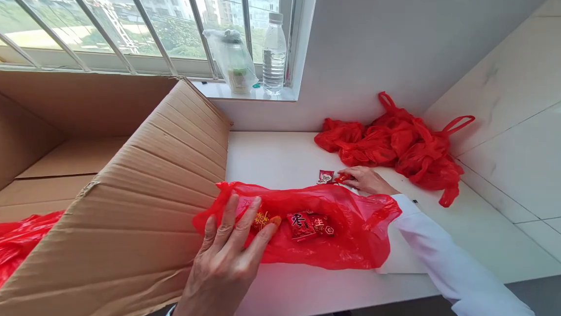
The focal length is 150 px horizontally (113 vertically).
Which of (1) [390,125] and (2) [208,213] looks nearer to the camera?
(2) [208,213]

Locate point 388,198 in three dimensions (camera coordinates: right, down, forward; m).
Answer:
(0.177, 0.089, 0.243)

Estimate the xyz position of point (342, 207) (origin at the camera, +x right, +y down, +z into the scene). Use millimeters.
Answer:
(124, 132, 303)

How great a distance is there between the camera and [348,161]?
0.470 metres

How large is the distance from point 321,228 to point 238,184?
245mm

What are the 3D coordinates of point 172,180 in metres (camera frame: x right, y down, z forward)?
(-0.152, 0.042, 0.228)

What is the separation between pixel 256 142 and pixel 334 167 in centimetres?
35.0

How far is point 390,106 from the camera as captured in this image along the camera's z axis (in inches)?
20.35

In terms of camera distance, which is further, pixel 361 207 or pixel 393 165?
pixel 393 165

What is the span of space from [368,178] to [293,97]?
1.326 feet

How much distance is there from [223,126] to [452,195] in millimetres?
688

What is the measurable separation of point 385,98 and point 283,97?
1.123ft

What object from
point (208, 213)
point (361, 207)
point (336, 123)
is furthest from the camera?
point (336, 123)

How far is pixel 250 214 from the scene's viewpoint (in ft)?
0.620

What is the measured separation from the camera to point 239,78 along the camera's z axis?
462 mm

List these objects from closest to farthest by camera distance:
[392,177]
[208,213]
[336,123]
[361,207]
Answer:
[208,213] → [361,207] → [392,177] → [336,123]

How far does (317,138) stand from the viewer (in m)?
0.544

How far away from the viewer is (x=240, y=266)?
150 millimetres

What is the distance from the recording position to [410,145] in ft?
1.566

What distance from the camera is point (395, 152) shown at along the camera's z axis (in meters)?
0.489

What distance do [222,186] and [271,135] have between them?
42.7cm

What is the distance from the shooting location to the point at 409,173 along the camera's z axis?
46.9 centimetres

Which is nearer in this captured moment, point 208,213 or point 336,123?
point 208,213
